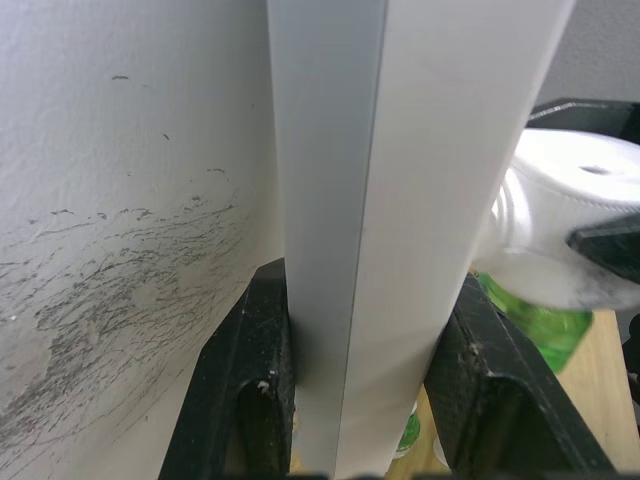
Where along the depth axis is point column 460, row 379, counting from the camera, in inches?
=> 2.5 inches
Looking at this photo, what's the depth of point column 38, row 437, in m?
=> 0.117 meters
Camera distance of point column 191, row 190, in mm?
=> 131 millimeters
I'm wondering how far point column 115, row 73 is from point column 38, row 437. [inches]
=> 4.2 inches
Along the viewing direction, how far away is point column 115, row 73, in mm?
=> 90 millimeters
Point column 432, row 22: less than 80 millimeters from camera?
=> Yes
